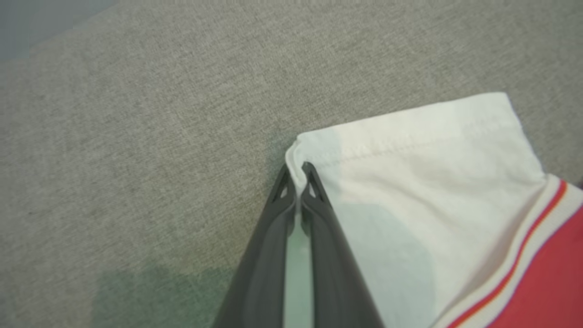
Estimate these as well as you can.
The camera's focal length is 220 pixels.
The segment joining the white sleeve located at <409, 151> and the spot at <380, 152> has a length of 0.5 inches.
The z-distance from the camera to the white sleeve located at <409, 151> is 3.9 inches.
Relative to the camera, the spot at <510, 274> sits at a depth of 3.5 inches.
